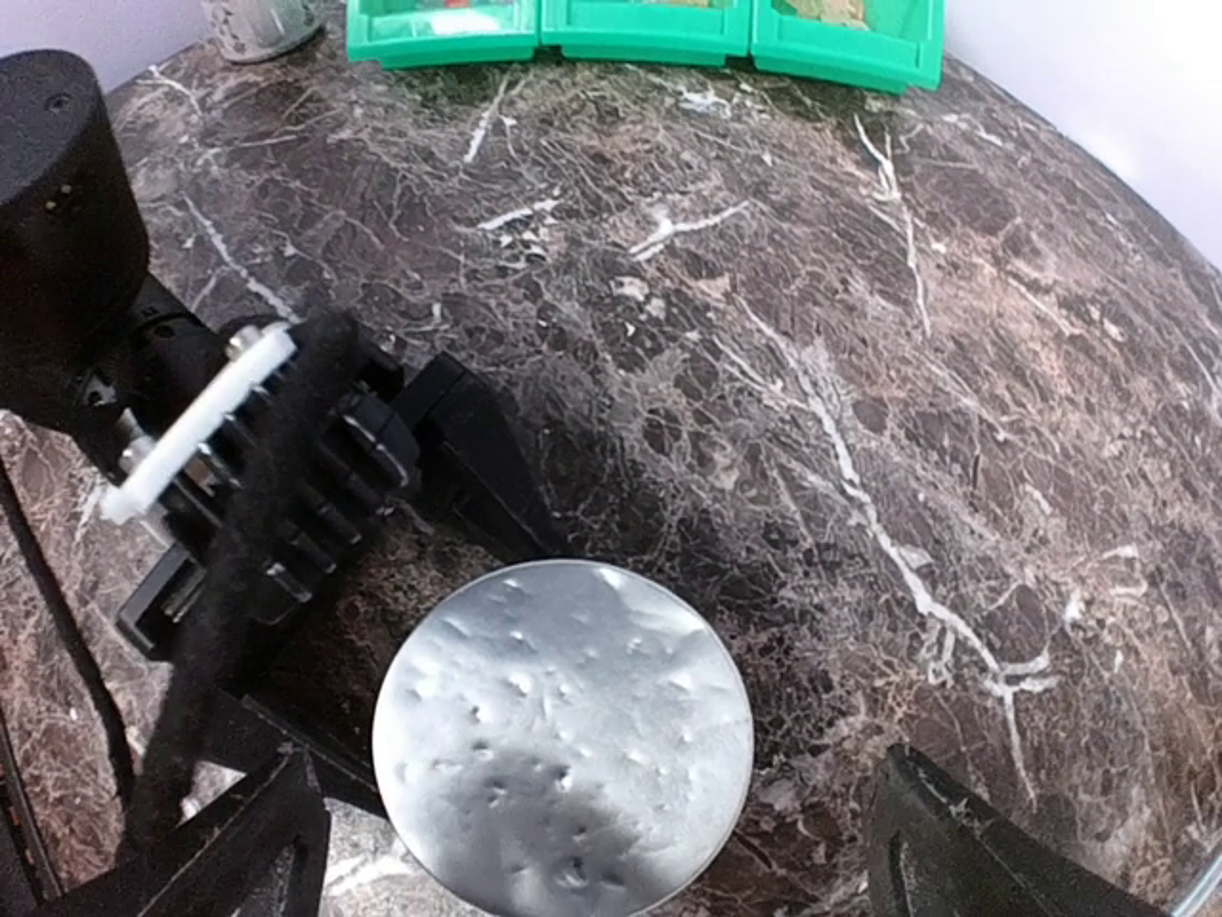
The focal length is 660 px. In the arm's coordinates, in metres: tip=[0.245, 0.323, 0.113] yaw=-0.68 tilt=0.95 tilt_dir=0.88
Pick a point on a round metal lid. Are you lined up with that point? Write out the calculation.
Round metal lid: pixel (562, 721)
Where the gripper would land if lowered vertically: (593, 791)
Gap right in the image ≈ -0.007 m
Gap up in the image ≈ 0.015 m
Image right, in the arm's axes = (cos(yaw), sin(yaw)) = (cos(-0.68), sin(-0.68)) = (0.778, -0.629)
Image up, in the arm's axes = (-sin(yaw), cos(yaw)) = (0.629, 0.778)
Move = gap right × image right + gap up × image up = -0.007 × (0.778, -0.629) + 0.015 × (0.629, 0.778) = (0.004, 0.016) m
Goal = tip + move = (0.245, 0.323) + (0.004, 0.016) = (0.249, 0.339) m
Distance to move = √(0.004² + 0.016²) = 0.016 m
Lined up (within 0.02 m)? 0.016 < 0.02, so yes
